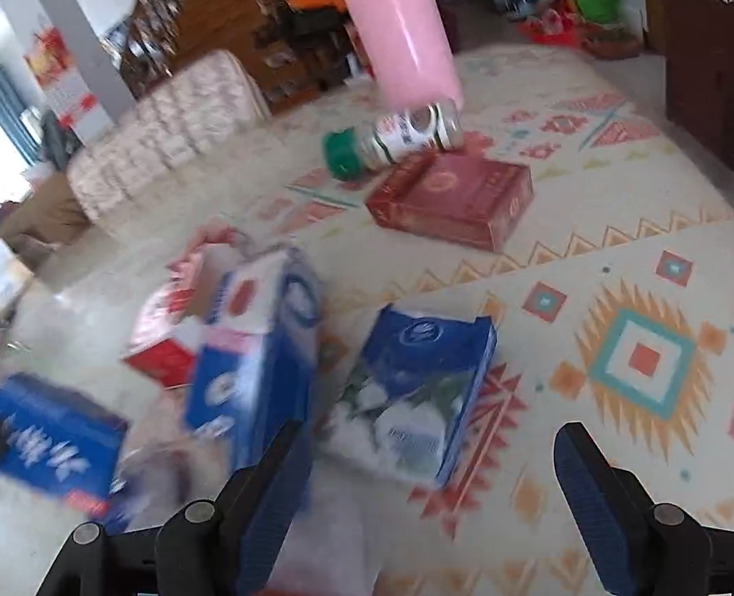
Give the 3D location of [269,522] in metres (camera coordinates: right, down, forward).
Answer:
(-0.022, 0.048, 0.081)

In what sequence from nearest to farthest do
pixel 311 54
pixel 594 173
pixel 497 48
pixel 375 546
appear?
pixel 375 546
pixel 594 173
pixel 497 48
pixel 311 54

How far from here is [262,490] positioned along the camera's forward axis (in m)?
0.084

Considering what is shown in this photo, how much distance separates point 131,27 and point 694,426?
3968 mm

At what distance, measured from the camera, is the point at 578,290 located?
188mm

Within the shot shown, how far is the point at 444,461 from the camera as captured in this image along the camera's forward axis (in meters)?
0.143

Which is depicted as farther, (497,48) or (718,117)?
(718,117)

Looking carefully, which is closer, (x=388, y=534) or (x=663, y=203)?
(x=388, y=534)

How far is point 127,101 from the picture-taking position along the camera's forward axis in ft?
7.819

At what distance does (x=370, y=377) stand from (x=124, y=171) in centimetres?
66.1

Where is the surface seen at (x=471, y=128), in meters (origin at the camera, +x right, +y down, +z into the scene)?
(0.082, -0.141, 0.323)

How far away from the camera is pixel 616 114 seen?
0.269 metres

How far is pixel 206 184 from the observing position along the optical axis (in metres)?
0.484

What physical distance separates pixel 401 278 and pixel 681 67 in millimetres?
1492

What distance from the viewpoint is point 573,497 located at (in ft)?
0.279

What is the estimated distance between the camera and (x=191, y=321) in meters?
0.208

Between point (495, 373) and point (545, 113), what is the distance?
9.41 inches

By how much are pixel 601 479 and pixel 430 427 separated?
0.254 feet

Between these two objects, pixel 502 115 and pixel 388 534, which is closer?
pixel 388 534

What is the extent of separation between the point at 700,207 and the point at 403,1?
0.253m

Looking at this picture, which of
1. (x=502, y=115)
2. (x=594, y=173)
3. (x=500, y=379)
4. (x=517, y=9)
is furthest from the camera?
(x=517, y=9)

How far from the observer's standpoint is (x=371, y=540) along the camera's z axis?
0.154 meters

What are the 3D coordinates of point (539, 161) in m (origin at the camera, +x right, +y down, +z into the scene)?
(0.115, -0.095, 0.263)
